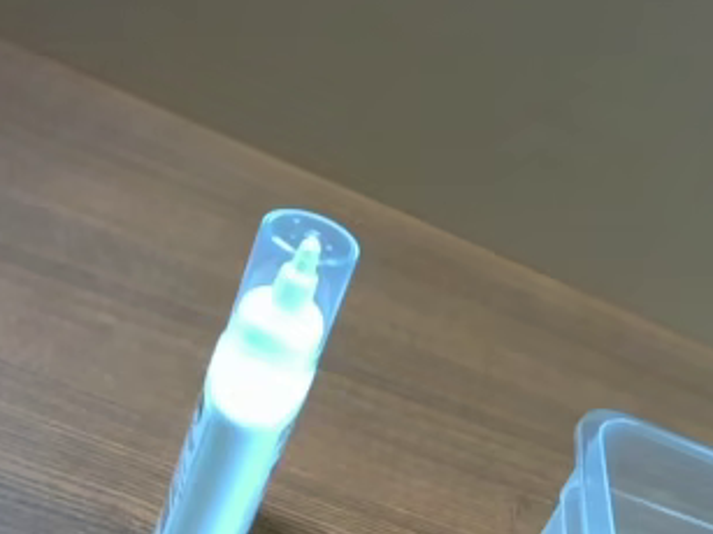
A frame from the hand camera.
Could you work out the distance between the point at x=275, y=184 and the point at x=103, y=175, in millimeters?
~122 millimeters

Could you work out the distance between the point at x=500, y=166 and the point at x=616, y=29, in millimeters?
~129 millimeters

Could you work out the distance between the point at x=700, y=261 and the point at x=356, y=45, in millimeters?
~313 millimeters

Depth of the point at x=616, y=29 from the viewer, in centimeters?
Somewhere near 51 centimeters.

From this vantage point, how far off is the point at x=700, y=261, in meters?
About 0.57 meters.

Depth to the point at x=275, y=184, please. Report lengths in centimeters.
I'd estimate 58 centimeters.

